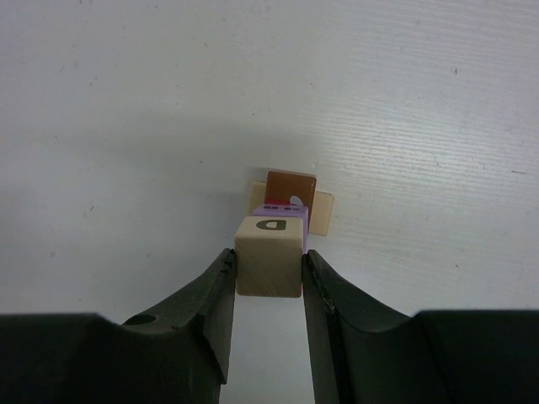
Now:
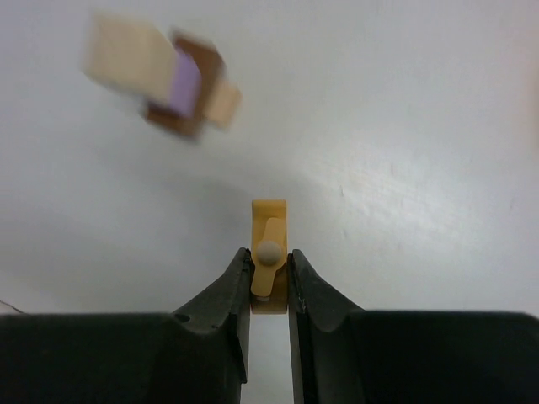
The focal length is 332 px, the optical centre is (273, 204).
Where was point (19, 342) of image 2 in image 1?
on the gripper
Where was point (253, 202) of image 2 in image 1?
moved
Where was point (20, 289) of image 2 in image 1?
out of view
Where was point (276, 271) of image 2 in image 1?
moved
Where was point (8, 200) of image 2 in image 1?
hidden
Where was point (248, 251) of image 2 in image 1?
on the gripper
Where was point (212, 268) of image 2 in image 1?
hidden
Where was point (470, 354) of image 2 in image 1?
on the gripper
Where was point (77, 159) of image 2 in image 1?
hidden
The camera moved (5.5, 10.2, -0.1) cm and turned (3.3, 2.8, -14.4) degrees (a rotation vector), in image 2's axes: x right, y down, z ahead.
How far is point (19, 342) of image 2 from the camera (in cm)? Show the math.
In image 1: it moves with the camera, so can't triangulate
Estimated depth ≈ 3.2 cm
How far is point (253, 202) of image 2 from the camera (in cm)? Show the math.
In image 1: it moved, so can't triangulate
Estimated depth ≈ 13.5 cm
